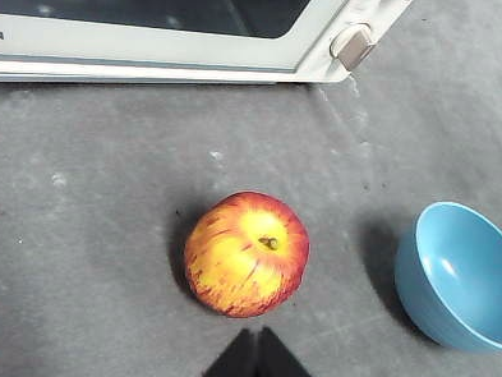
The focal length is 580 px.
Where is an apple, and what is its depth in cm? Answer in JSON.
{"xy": [245, 256], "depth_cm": 33.1}
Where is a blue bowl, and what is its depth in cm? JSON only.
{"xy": [468, 275], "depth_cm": 48.9}
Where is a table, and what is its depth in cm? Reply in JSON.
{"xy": [32, 306], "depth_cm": 31.6}
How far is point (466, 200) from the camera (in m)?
0.591
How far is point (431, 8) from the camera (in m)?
0.813
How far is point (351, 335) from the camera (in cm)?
41.8
